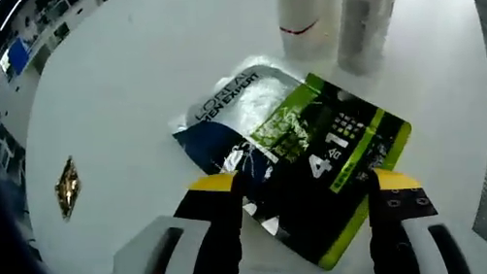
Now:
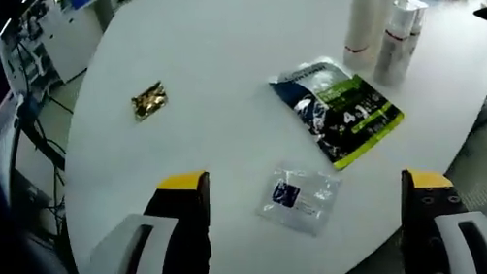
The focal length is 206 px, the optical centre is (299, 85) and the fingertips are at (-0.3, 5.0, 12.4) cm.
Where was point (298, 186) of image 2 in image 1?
out of view
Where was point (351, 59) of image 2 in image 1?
[294, 46]
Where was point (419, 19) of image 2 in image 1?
out of view
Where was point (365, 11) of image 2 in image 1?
out of view
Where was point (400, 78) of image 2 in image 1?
[378, 57]
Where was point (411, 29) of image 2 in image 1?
out of view
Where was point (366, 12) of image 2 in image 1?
out of view
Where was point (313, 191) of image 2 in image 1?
out of view
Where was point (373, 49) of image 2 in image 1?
[325, 22]
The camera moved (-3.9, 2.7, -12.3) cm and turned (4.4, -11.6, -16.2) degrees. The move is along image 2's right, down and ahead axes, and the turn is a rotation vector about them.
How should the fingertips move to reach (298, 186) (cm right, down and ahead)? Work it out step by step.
In image 1: out of view, so can't triangulate
Estimated depth ≈ 18.4 cm
Right of the camera ≈ -0.1 cm
Down from the camera ≈ 9.9 cm
From the fingertips = (right, down, depth) - fingertips = (-0.1, 9.9, 18.4) - (-0.3, 5.0, 12.4) = (0.2, 4.9, 6.0) cm
Between the fingers? no
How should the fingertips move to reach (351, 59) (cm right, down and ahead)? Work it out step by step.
In image 1: (294, 46)
Lens distortion: small
Corrected for the turn = (294, 46) rotated by (-4.4, 11.6, 16.2) degrees = (344, 67)
Parallax in y = 67 - 59 = 8 px, too small to triangulate
Estimated depth ≈ 29.9 cm
Right of the camera ≈ 7.8 cm
Down from the camera ≈ -3.9 cm
From the fingertips = (right, down, depth) - fingertips = (7.8, -3.9, 29.9) - (-0.3, 5.0, 12.4) = (8.1, -8.9, 17.5) cm
Between the fingers? no
